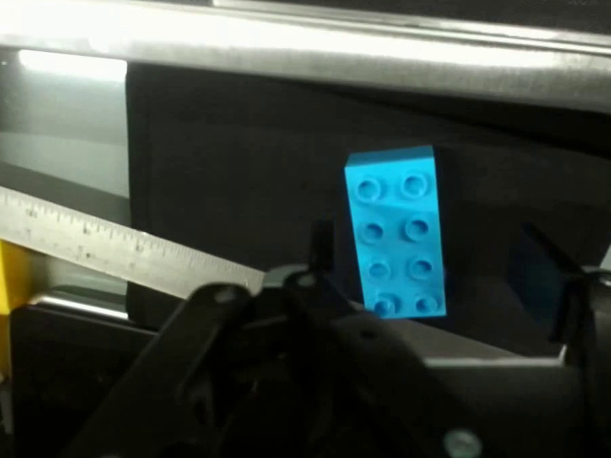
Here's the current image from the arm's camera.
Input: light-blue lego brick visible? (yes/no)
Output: yes
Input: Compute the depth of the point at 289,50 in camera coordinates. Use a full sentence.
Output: From the viewpoint of this photo, the point at 289,50 is 14.7 cm away.
